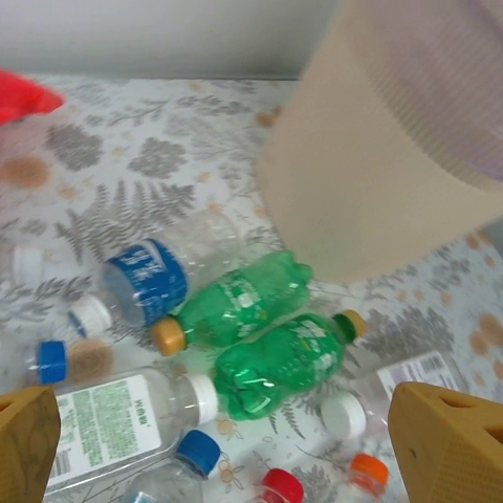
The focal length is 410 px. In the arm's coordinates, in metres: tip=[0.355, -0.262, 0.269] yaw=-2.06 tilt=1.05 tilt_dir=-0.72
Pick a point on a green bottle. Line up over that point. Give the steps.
Green bottle: at (288, 362)
Where the gripper would land: (104, 472)
Offset right in the image ≈ 0.136 m
Offset up in the image ≈ 0.083 m
Image right, in the arm's axes = (cos(yaw), sin(yaw)) = (cos(-2.06), sin(-2.06)) = (-0.470, -0.883)
Image up, in the arm's axes = (-sin(yaw), cos(yaw)) = (0.883, -0.470)
Move = offset right * image right + offset up * image up = 0.136 * (-0.470, -0.883) + 0.083 * (0.883, -0.470) = (0.009, -0.159) m
Target = tip + move = (0.355, -0.262) + (0.009, -0.159) = (0.364, -0.421) m
Distance to move = sqrt(0.009^2 + (-0.159)^2) = 0.159 m
Already lined up (within 0.02 m)? 0.159 >= 0.02, so no
